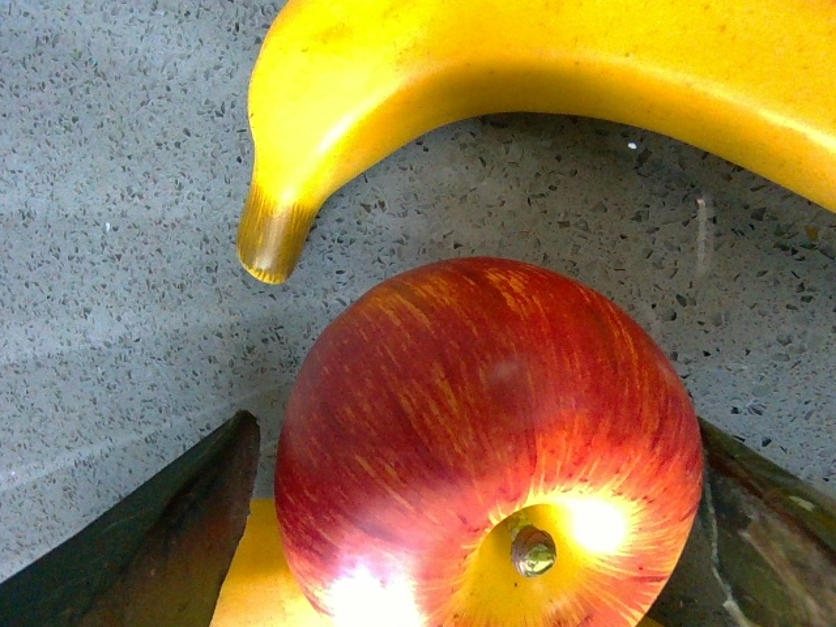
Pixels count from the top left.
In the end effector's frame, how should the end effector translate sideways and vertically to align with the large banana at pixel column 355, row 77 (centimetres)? The gripper should go 2.1 centimetres to the left and 6.0 centimetres up.
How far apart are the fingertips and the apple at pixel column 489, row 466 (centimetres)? 3.5 centimetres.
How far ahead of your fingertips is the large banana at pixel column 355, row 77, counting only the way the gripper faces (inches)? About 1.4 inches, forward only.
